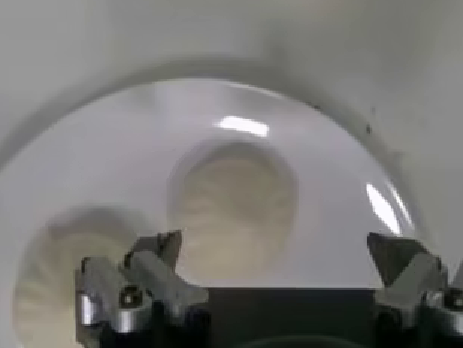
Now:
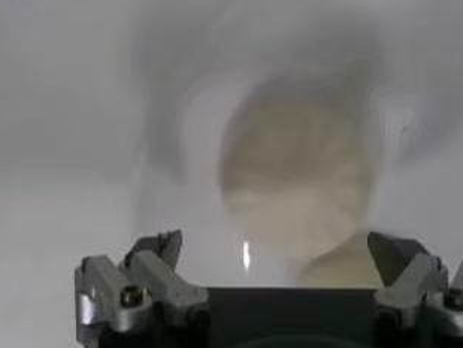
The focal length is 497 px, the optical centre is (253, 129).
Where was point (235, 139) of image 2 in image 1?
[29, 270]
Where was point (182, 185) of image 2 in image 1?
out of view
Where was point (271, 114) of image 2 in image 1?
[61, 242]
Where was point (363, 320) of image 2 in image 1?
on the gripper
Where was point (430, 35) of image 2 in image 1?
[197, 157]
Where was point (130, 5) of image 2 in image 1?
out of view
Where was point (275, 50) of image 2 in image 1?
[60, 186]
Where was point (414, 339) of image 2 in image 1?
on the gripper
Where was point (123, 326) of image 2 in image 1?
on the gripper
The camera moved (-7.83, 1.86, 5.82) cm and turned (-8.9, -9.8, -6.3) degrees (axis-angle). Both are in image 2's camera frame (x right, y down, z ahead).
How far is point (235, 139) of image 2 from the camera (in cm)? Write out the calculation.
Same point in image 1: (29, 270)
Lens distortion: small
With the camera's turn undone = (29, 270) rotated by (8.9, 9.8, 6.3) degrees = (121, 165)
Parallax in x = 121 - 235 = -114 px
Pixels from centre = 121 - 253 = -132 px
Depth = (focal length · move right - pixels from centre · move ahead) / parallax = (497 · (-7.83) - (-132) · 5.82) / (-114) = (-3891.51 - (-768.24)) / (-114) = -3123.27 / (-114) = 27.4 cm
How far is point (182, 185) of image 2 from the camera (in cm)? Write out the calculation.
Same point in image 1: out of view, so can't triangulate
Estimated depth ≈ 26.7 cm
